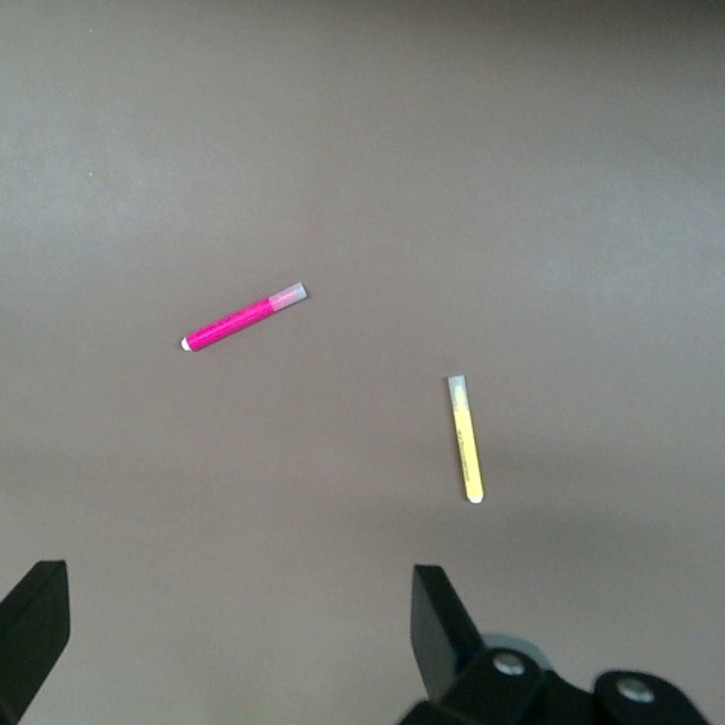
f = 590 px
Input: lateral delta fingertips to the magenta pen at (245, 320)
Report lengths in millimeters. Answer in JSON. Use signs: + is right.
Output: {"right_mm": -24}
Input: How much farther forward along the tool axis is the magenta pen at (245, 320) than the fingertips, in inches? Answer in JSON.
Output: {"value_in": 16.8}
